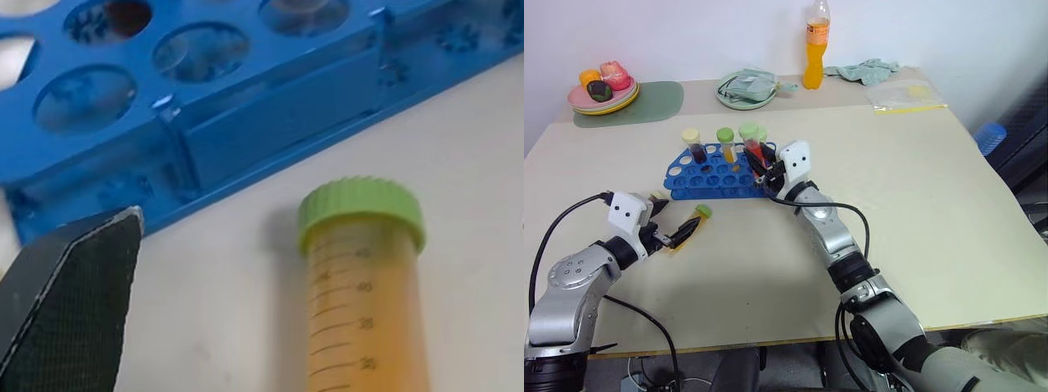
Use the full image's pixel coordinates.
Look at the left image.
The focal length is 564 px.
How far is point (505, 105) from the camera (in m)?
0.204
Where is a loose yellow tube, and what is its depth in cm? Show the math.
Pixel: (369, 358)
Edge pixels: (307, 347), (424, 344)
Size in pixels = √((424 − 307)² + (347 − 344)²) = 117 px
Real size ≈ 2.7 cm
Depth = focal length × real size ÷ size in pixels = 564 × 2.7 ÷ 117 = 13.0 cm
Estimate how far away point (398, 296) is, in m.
0.133
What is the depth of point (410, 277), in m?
0.138
